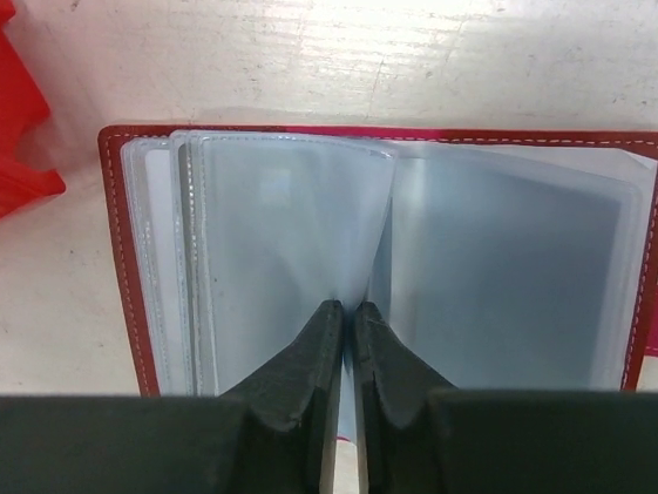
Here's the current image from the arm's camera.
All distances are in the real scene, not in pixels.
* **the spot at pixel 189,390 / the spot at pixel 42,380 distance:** 0.07 metres.
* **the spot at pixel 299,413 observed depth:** 0.07 metres.
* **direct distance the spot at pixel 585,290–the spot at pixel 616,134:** 0.04 metres.
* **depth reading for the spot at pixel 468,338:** 0.14 metres.
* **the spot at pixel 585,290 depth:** 0.13 metres.
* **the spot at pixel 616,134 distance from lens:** 0.12 metres.
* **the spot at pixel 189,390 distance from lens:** 0.17 metres.
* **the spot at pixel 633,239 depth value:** 0.13 metres.
